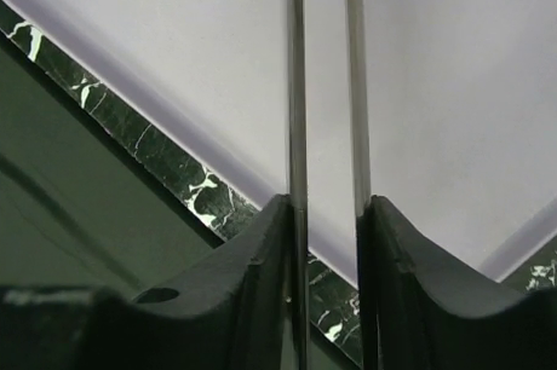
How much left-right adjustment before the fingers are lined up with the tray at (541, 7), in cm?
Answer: right by 9.8
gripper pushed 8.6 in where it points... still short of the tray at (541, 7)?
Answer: No
